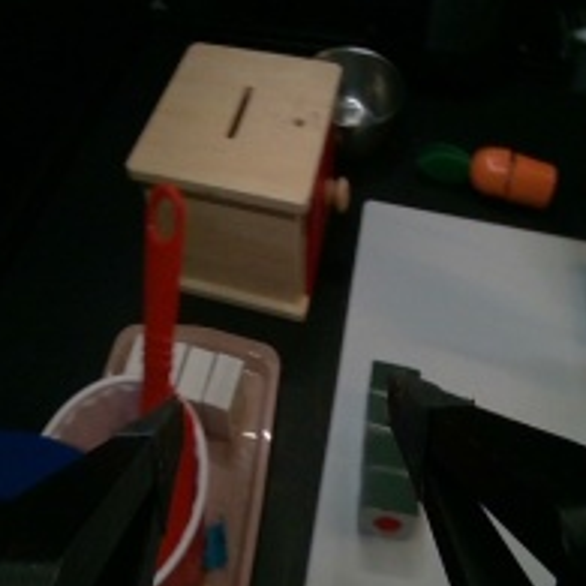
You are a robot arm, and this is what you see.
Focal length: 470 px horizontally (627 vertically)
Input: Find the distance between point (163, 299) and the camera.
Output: ~25.8 cm
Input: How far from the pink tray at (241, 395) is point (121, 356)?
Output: ~11.5 cm
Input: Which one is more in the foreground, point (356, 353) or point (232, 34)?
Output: Point (356, 353)
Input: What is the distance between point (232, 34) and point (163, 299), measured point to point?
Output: ~51.4 cm
